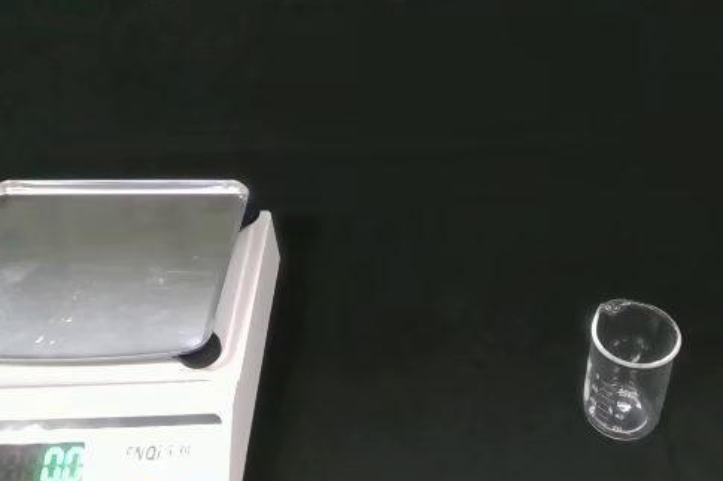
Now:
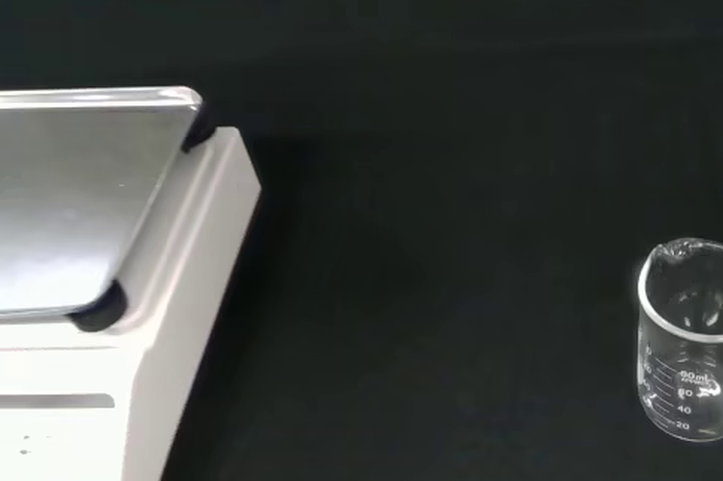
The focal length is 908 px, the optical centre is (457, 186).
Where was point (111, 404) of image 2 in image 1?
[218, 421]
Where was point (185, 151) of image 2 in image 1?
[240, 230]
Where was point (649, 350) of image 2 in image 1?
[597, 375]
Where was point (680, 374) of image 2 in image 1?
[618, 391]
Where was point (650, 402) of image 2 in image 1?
[594, 413]
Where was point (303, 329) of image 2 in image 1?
[331, 367]
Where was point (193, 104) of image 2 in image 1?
[240, 194]
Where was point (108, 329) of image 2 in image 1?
[207, 367]
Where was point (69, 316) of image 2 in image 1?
[178, 357]
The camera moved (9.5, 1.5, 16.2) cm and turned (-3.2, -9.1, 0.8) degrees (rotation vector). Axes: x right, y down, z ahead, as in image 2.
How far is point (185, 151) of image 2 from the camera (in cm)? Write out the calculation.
Same point in image 1: (240, 230)
Lens distortion: small
Corrected for the turn = (240, 230) rotated by (3.2, 9.1, -0.8) degrees = (389, 181)
Parallax in x = 389 - 185 = 204 px
Pixels from centre = 389 - 457 = -68 px
Depth = (focal length * move right - pixels from centre * move ahead) / parallax = (908 * 9.5 - (-68) * 16.2) / 204 = (8626 - (-1101.6)) / 204 = 9727.6 / 204 = 47.7 cm
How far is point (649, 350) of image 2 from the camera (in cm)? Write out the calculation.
Same point in image 1: (597, 375)
Lens distortion: small
Corrected for the turn = (597, 375) rotated by (3.2, 9.1, -0.8) degrees = (750, 326)
Parallax in x = 750 - 649 = 101 px
Pixels from centre = 750 - 457 = 293 px
Depth = (focal length * move right - pixels from centre * move ahead) / parallax = (908 * 9.5 - 293 * 16.2) / 101 = (8626 - 4746.6) / 101 = 3879.4 / 101 = 38.4 cm
